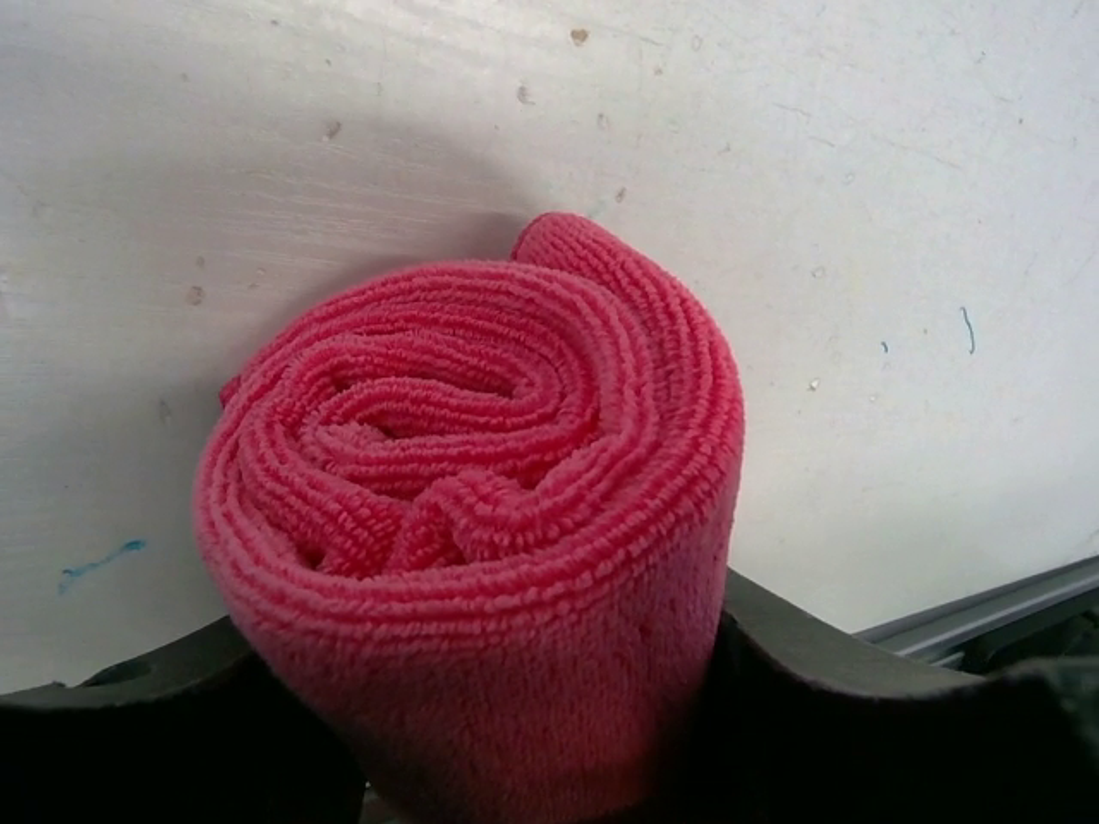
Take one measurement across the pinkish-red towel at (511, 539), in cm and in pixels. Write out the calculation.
Real span ≈ 5.7 cm
Edges: (250, 640), (740, 452)
Span in the image = √((740 − 250)² + (640 − 452)²) = 525 px
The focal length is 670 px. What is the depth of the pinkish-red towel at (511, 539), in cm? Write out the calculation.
Distance from the camera = focal length × real span / span in the image = 670 × 5.7 / 525 = 7.3 cm
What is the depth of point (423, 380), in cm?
9.4
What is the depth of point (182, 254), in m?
0.109
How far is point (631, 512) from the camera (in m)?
0.070
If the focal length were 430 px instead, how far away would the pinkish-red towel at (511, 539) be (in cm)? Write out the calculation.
Distance from the camera = focal length × real span / span in the image = 430 × 5.7 / 525 = 4.7 cm
